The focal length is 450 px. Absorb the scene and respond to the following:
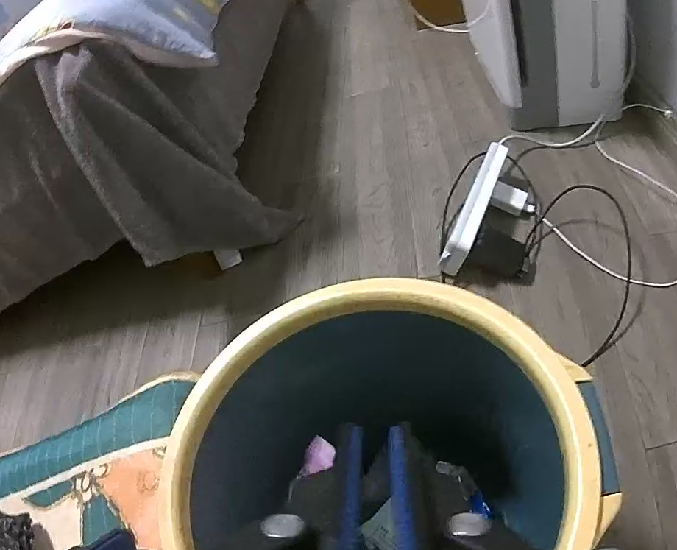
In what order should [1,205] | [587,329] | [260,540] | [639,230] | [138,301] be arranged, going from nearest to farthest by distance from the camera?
[260,540]
[587,329]
[639,230]
[1,205]
[138,301]

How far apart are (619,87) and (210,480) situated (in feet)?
2.819

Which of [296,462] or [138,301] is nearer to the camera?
[296,462]

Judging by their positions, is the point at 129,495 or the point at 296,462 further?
the point at 296,462

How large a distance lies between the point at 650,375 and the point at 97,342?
35.56 inches

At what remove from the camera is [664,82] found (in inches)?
23.13

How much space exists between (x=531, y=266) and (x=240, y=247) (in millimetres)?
454

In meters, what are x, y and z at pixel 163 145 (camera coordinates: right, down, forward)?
(-0.239, -0.181, 0.573)

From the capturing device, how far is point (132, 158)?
55.7cm

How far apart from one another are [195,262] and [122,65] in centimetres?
35.7

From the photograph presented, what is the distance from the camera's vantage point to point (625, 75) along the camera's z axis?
64.8 centimetres

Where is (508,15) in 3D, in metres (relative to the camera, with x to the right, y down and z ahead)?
(0.258, -0.425, 0.604)

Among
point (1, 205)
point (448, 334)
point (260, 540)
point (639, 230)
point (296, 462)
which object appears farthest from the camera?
point (1, 205)

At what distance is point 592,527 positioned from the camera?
6.32 inches

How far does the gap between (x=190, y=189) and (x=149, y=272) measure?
0.297 meters

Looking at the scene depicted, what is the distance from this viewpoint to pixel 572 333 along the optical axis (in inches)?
19.57

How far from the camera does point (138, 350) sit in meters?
0.724

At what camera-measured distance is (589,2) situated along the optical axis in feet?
1.809

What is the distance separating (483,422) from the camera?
331mm

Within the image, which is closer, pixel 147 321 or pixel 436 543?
pixel 436 543

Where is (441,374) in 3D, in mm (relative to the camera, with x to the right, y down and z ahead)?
(75, 71, 316)

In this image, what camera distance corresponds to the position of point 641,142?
0.655 metres

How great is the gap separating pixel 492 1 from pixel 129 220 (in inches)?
25.52
